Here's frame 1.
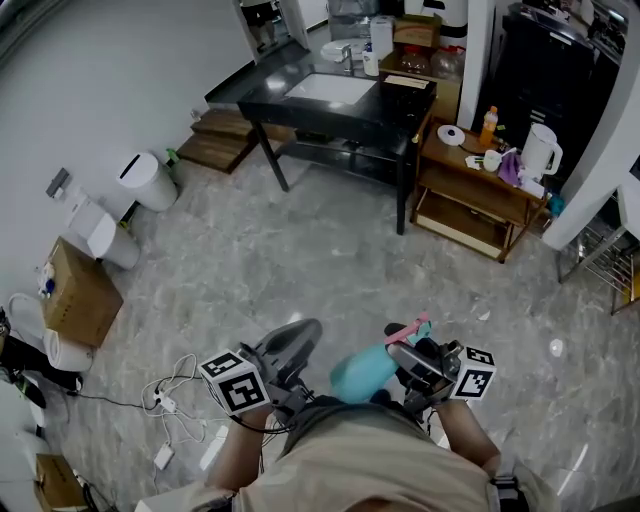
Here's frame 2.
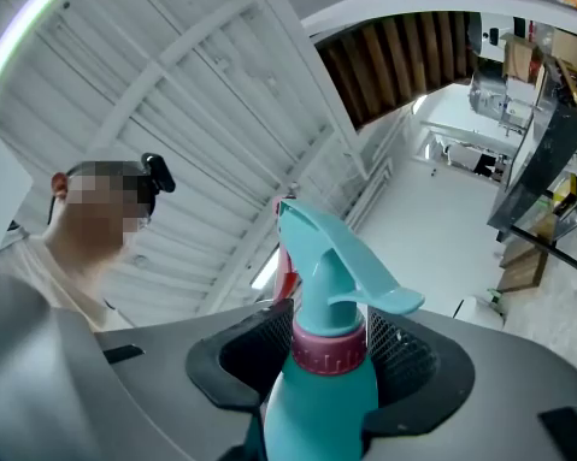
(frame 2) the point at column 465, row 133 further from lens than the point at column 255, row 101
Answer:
yes
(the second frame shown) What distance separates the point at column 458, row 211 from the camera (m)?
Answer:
2.10 meters
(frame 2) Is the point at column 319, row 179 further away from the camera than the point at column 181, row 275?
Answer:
yes
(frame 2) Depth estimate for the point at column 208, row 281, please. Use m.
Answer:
2.27 meters
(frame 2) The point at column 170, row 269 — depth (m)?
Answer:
1.90 meters
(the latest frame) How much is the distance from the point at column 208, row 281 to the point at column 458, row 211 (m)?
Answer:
3.78 meters
